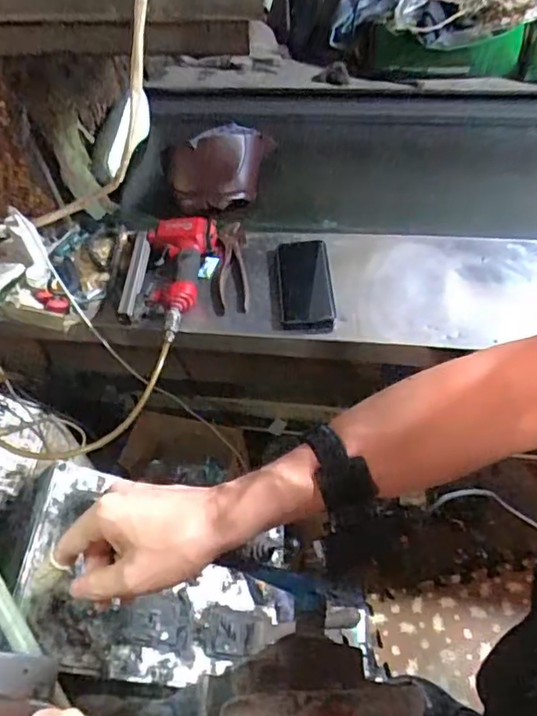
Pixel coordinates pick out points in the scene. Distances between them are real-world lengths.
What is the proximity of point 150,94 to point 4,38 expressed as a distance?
15.47 inches

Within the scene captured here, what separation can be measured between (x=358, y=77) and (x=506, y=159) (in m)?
0.296

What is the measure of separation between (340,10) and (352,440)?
2.854ft

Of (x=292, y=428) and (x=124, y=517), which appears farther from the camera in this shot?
(x=292, y=428)

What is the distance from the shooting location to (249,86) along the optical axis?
107.3 centimetres

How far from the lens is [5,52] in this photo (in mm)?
754

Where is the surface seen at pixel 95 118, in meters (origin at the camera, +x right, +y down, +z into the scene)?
(-0.291, -0.401, 0.961)

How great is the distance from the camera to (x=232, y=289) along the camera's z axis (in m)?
0.871

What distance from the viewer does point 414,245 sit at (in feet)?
2.821

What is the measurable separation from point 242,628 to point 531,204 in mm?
851

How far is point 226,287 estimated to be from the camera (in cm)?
87.3

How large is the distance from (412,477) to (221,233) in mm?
599

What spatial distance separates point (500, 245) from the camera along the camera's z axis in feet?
2.718

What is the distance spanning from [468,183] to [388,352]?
41.4 cm

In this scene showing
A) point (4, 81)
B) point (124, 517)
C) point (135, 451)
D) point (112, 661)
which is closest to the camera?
point (124, 517)

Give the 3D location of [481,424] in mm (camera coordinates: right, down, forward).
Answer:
(146, 45, 397)

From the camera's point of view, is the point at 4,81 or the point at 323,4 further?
the point at 323,4

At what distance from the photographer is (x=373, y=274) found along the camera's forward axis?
843 millimetres

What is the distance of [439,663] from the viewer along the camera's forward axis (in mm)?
1196

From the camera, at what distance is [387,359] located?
80.2 cm

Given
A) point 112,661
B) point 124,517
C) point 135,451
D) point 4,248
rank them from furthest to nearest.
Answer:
point 135,451, point 4,248, point 112,661, point 124,517

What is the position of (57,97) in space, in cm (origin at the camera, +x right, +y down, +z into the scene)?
(-31.8, -39.3, 86.4)

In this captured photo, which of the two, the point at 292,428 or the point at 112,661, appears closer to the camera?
the point at 112,661
